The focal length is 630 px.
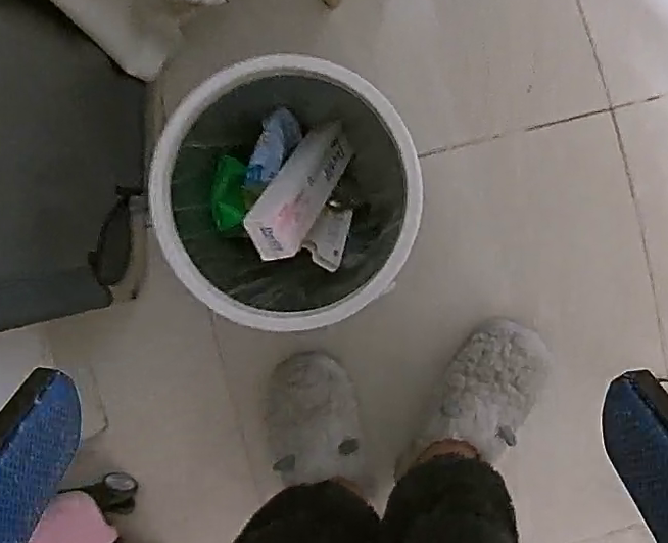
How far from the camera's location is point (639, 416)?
9.6 cm

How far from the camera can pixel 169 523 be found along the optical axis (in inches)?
33.99

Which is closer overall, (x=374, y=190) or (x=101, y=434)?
(x=374, y=190)

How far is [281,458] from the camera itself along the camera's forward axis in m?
0.760

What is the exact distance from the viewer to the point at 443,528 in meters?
0.544

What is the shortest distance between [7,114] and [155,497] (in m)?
0.588

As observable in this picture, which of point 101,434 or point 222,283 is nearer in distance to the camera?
point 222,283

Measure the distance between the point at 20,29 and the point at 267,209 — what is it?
300 mm

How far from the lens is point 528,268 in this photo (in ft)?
2.498

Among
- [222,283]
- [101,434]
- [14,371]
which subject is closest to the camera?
[222,283]

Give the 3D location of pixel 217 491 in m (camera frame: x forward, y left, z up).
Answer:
(0.847, 0.164, -0.316)

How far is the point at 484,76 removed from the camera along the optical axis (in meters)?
0.745

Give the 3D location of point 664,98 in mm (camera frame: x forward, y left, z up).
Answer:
(713, -431, 213)

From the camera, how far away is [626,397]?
0.332 ft

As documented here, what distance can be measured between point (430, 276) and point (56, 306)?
1.457 feet

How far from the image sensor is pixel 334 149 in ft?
2.159

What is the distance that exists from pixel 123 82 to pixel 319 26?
0.867ft

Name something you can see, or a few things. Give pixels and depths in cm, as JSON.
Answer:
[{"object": "green wrapper", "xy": [228, 196], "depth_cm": 62.3}]
